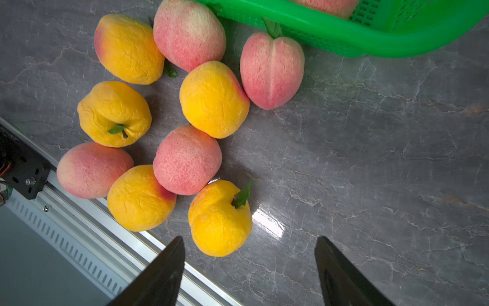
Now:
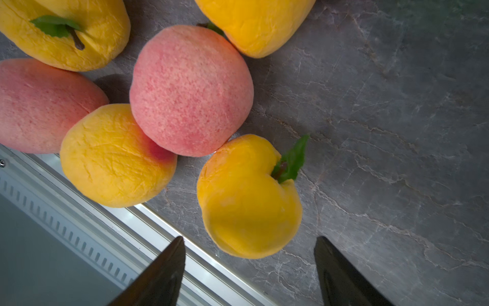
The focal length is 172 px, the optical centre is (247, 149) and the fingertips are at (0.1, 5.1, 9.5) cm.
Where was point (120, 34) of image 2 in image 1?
[146, 126]
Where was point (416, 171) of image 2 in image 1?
[325, 197]
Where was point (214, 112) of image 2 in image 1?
[197, 171]
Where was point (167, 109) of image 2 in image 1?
[173, 171]
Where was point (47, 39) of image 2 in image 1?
[109, 134]
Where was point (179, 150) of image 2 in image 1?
[178, 191]
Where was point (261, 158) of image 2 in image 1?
[224, 193]
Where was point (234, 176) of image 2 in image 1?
[208, 204]
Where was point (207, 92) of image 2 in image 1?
[193, 161]
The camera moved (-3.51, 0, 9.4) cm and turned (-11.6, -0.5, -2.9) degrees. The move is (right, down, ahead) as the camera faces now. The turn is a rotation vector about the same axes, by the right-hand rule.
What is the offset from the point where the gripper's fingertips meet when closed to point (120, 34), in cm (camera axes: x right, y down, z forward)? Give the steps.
Match in image 1: (146, 126)
Lens distortion: small, but non-square pixels can throw off triangulation
Depth by eye ≈ 13.9 cm
Right of the camera ≈ -10.4 cm
Down from the camera ≈ -8.7 cm
From the fingertips = (right, down, depth) − fingertips = (-10.4, -8.7, 13.9) − (0.1, 5.1, 9.5) = (-10.5, -13.8, 4.4) cm
If I closed now, would that point be between the fingertips? no
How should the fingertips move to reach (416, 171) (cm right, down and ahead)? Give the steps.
Match in image 1: (325, 197)
Lens distortion: small
With the camera's turn undone = (325, 197) rotated by (11.6, 0.5, 2.9) degrees = (322, 165)
Disparity in x = 322 − 416 = -94 px
Pixels from centre = 322 − 247 = 75 px
Depth = (focal length × move right − pixels from centre × move ahead) ÷ disparity = (172 × (-3.51) − 75 × 9.4) ÷ (-94) = (-603.72 − 705) ÷ (-94) = -1308.72 ÷ (-94) = 13.9 cm
Right of the camera = (x − centre x) × depth ÷ focal length = (416 − 247) × 13.9 ÷ 172 = 13.7 cm
Down from the camera = (y − centre y) × depth ÷ focal length = (171 − 149) × 13.9 ÷ 172 = 1.8 cm
From the fingertips = (right, down, depth) − fingertips = (13.7, 1.8, 13.9) − (0.1, 5.1, 9.5) = (13.6, -3.3, 4.4) cm
If I closed now, would that point be between the fingertips? no
